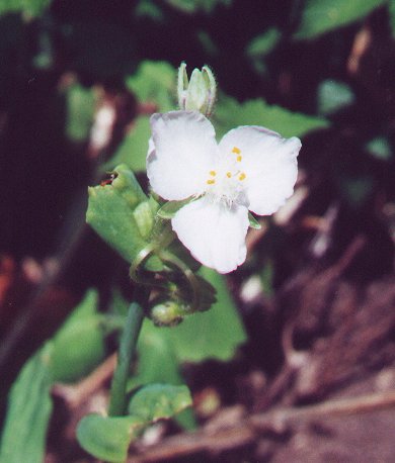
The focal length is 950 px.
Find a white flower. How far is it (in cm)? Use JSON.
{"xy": [218, 182], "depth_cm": 16.4}
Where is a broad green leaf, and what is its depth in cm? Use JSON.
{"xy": [263, 117], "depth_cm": 22.6}
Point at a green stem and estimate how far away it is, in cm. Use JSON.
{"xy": [127, 354], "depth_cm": 17.6}
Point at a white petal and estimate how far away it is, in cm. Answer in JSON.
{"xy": [264, 166], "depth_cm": 16.4}
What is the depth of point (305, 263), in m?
0.288
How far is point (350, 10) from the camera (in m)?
0.229
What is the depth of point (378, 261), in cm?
29.1
